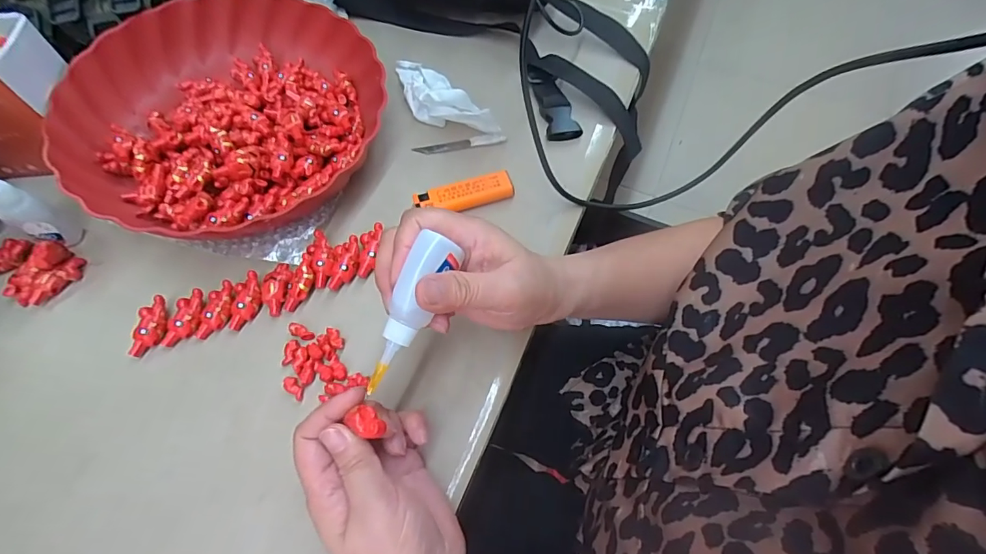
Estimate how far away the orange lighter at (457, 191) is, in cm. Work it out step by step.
Edge pixels: (415, 206), (511, 181)
True span across the line of sight ≈ 8.2 cm
Span in pixels = √((511 − 415)² + (206 − 181)²) = 99 px
Focal length ≈ 460 px
Distance from the camera = focal length × true span ÷ span in pixels = 460 × 8.2 ÷ 99 = 38.1 cm
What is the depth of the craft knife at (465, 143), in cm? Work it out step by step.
Edge pixels: (414, 151), (505, 136)
True span across the line of sight ≈ 8.2 cm
Span in pixels = √((505 − 414)² + (151 − 136)²) = 92 px
Distance from the camera = focal length × true span ÷ span in pixels = 460 × 8.2 ÷ 92 = 41.0 cm
